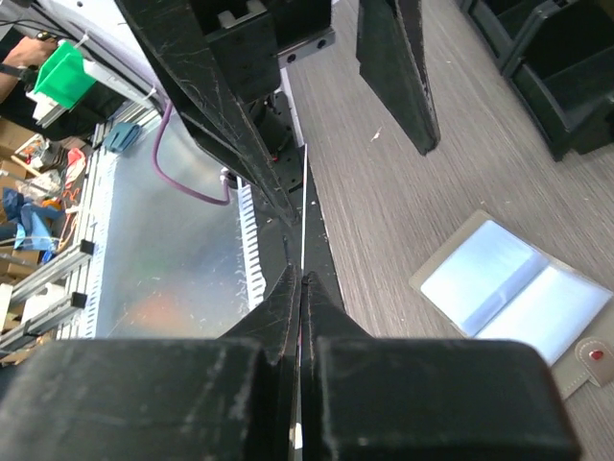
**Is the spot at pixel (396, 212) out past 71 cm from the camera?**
no

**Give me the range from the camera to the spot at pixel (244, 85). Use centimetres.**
Depth: 20.2 cm.

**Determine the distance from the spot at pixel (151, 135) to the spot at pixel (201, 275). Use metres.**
Estimated: 0.421 m.

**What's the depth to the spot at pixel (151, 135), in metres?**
Depth: 0.818 m.

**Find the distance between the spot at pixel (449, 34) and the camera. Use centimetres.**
Around 48.4 cm.

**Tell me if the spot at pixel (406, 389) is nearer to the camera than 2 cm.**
no

